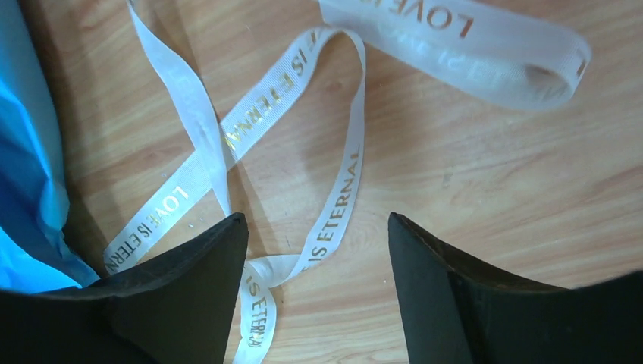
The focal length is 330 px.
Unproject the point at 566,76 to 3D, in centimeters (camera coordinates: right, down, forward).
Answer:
(12.1, -5.1, 15.7)

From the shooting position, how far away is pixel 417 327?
10.1 cm

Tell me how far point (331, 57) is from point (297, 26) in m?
0.025

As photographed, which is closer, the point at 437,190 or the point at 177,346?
the point at 177,346

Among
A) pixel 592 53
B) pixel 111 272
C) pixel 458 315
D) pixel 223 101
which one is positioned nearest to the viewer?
pixel 458 315

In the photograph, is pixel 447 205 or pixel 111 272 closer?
pixel 447 205

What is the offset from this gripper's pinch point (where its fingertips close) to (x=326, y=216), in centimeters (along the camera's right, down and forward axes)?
(1.1, 0.5, 5.8)

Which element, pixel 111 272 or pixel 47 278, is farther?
pixel 111 272

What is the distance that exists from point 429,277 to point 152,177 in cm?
20.3

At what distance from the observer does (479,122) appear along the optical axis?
17.2 centimetres

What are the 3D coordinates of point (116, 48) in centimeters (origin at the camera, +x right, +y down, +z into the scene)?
(-12.7, -8.3, 20.3)

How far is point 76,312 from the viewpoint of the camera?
0.047 m

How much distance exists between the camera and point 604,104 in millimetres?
157

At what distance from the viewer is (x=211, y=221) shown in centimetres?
22.8

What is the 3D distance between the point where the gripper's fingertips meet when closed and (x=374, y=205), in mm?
64

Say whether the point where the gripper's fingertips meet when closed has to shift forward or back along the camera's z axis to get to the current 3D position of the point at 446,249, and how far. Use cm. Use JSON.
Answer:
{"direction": "back", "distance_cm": 5.2}

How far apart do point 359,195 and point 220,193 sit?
0.305ft

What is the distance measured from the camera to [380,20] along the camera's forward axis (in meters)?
0.166

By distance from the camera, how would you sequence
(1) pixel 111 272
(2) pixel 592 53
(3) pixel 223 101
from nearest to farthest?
(2) pixel 592 53, (3) pixel 223 101, (1) pixel 111 272

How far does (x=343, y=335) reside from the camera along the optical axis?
0.766ft

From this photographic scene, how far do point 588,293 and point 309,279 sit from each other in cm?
19.6

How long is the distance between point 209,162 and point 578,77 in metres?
0.209

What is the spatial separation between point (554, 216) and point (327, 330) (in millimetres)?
163

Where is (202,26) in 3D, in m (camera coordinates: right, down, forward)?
(-0.067, -0.089, 0.188)

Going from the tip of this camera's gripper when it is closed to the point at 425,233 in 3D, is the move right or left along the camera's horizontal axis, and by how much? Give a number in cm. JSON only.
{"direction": "right", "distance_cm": 4.3}

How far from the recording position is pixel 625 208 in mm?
169

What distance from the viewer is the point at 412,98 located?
175 mm
